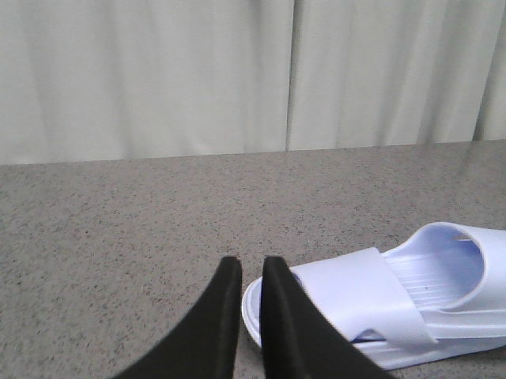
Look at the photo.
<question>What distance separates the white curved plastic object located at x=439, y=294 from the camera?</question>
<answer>about 12.5 inches</answer>
